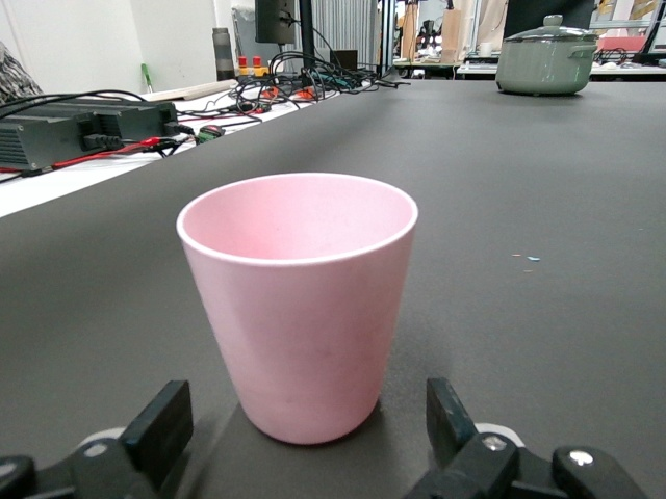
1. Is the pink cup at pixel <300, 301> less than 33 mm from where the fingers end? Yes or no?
no
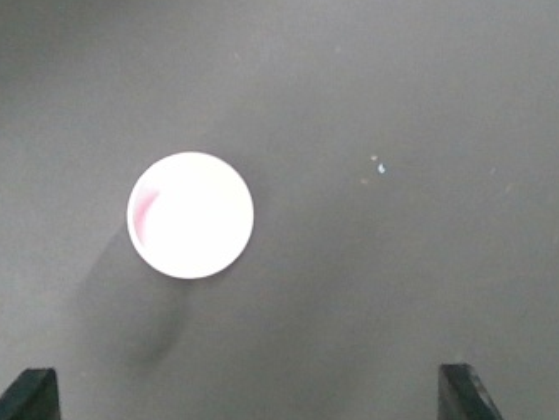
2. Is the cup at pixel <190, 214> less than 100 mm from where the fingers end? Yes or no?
no
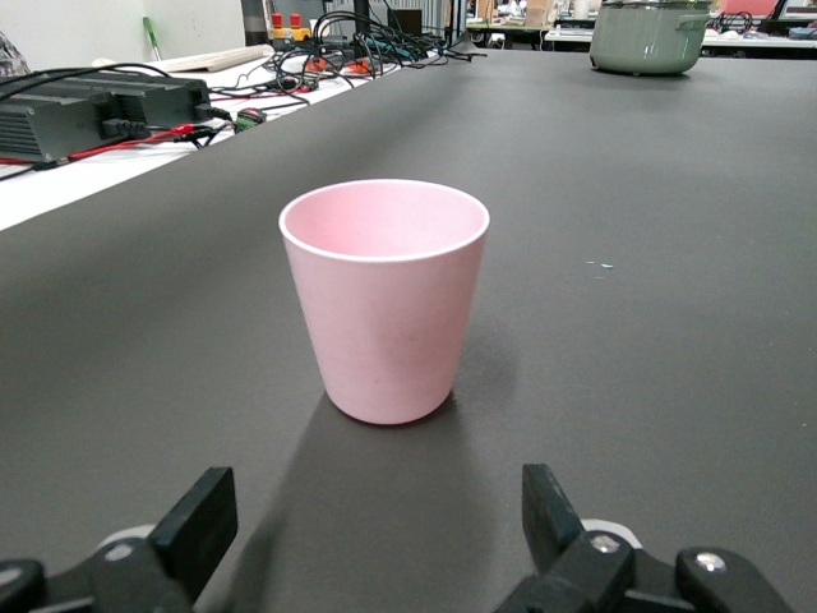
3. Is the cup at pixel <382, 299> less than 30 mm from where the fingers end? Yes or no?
no
